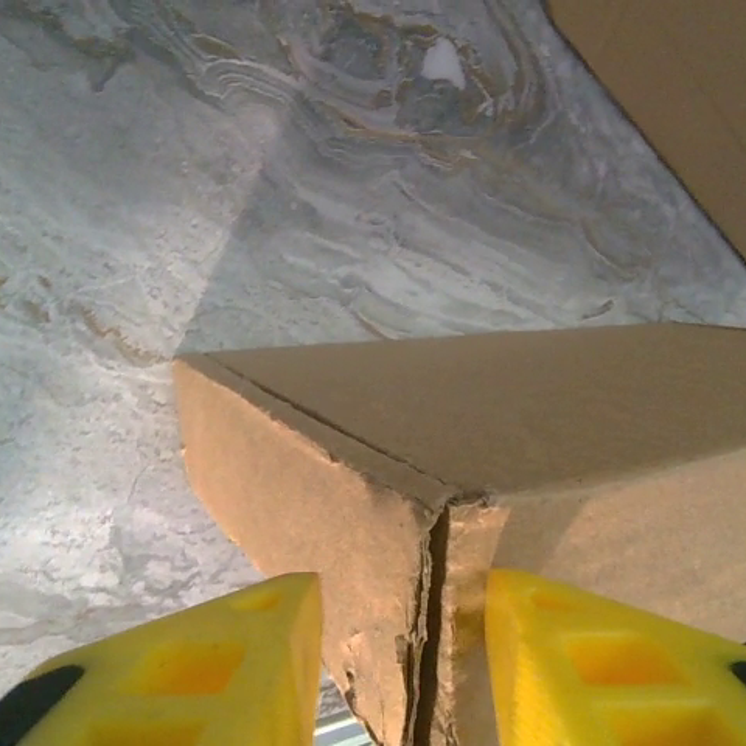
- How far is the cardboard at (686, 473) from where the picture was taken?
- Depth: 107 millimeters.
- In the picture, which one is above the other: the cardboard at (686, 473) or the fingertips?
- In the picture, the cardboard at (686, 473) is above the fingertips.
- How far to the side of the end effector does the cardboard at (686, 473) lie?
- 50 millimeters to the right.
